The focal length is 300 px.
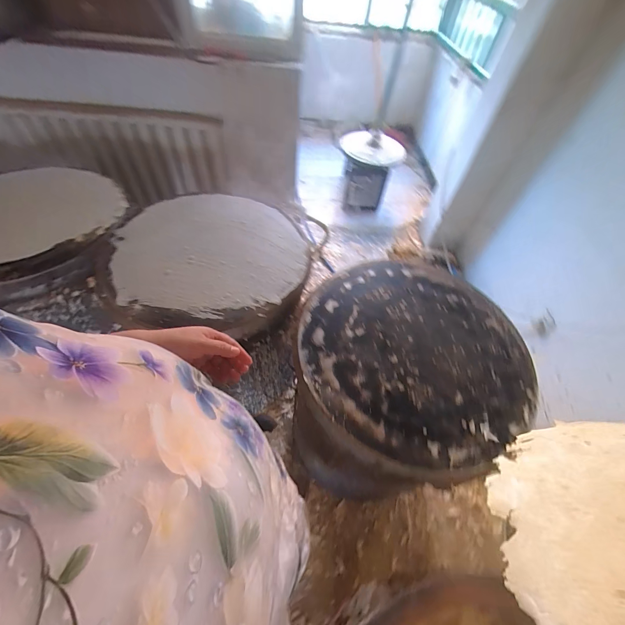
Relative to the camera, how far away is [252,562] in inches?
8.77

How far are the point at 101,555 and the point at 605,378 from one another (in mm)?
1469

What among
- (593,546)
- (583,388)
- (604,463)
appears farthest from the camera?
(583,388)

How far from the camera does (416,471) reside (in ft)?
1.948

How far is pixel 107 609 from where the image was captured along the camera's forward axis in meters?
0.139

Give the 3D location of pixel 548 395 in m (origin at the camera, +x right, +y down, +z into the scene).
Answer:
(0.959, 0.336, 1.217)

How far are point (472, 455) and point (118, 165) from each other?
7.133 feet

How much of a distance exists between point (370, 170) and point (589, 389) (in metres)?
1.663

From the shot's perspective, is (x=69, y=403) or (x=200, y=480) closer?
(x=69, y=403)

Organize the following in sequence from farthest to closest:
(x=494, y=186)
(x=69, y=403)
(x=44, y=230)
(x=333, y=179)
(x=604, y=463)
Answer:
(x=333, y=179), (x=494, y=186), (x=44, y=230), (x=604, y=463), (x=69, y=403)

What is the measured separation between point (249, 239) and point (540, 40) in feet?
3.662

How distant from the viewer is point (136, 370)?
25.9 centimetres

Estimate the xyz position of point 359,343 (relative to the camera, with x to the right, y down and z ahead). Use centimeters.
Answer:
(11.6, 7.5, 73.3)

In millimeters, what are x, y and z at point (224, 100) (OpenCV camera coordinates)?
(-356, -855, 1211)

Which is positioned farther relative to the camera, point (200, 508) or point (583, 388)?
point (583, 388)

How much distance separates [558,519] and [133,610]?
1.683 ft

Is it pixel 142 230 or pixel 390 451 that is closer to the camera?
pixel 390 451

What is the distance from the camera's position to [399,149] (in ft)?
6.004

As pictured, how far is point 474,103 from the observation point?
1.317 metres

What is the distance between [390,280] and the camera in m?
0.858

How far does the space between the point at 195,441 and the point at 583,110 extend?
1521mm

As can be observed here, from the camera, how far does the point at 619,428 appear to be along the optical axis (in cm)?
51.7

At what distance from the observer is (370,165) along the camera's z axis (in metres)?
1.963
